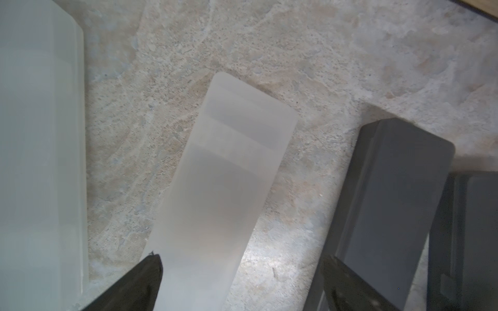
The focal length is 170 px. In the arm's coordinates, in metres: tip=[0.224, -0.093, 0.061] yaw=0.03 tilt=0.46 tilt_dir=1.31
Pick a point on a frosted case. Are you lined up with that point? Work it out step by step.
Frosted case: pixel (241, 134)
Spot straight below the gripper: (237, 233)
Offset right in the picture: about 0.002 m
Offset up in the picture: about 0.067 m
Picture right, in the arm's axes = (cos(yaw), sin(yaw)) = (cos(0.03), sin(0.03)) = (1.000, 0.030)
Picture up, in the arm's axes = (-sin(yaw), cos(yaw)) = (-0.030, 1.000)
Move = offset right * picture right + offset up * picture up = 0.002 * (1.000, 0.030) + 0.067 * (-0.030, 1.000) = (0.000, 0.067) m
New position = tip + move = (0.224, -0.093) + (0.000, 0.067) = (0.224, -0.026) m
Distance to move = sqrt(0.000^2 + 0.067^2) = 0.067 m
Lined up (within 0.02 m)? 0.067 >= 0.02, so no
